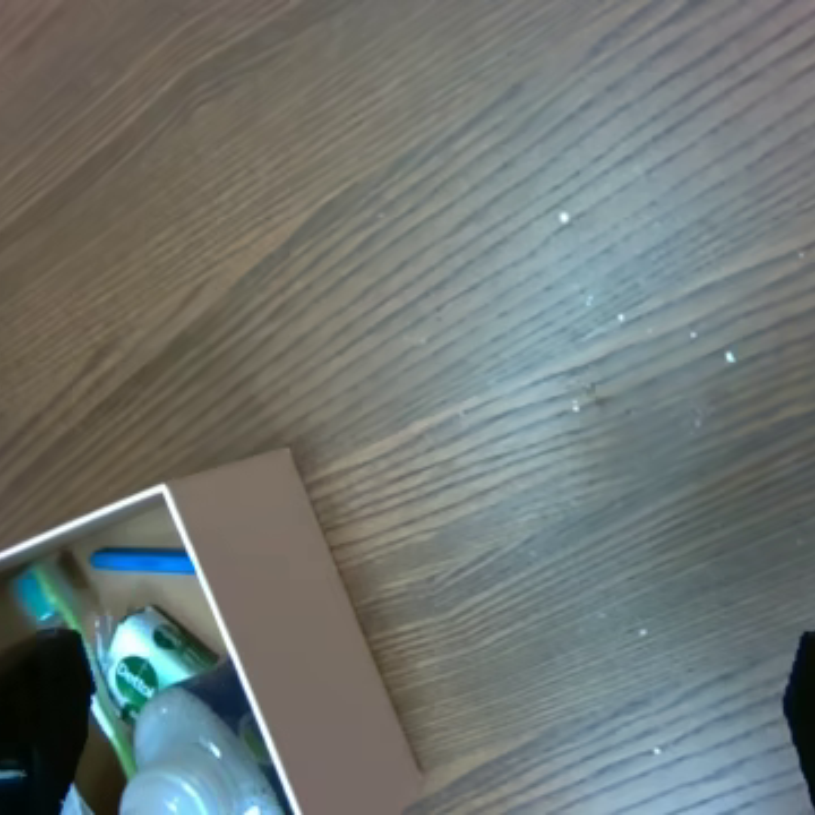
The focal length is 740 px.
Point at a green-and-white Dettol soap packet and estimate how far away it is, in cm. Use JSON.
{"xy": [155, 655], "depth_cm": 39.2}
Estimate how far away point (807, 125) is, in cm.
30.6
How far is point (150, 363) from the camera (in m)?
0.411
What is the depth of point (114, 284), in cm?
41.4
